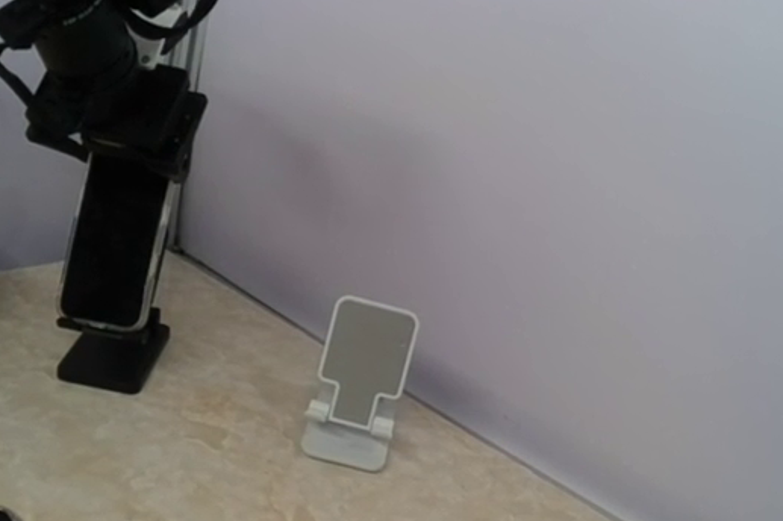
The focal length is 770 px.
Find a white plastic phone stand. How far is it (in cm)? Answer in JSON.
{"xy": [368, 347], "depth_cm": 58.1}
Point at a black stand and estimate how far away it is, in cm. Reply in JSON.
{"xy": [106, 359], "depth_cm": 61.8}
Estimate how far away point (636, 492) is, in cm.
61.6
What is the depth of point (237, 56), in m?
0.793
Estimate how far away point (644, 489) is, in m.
0.612
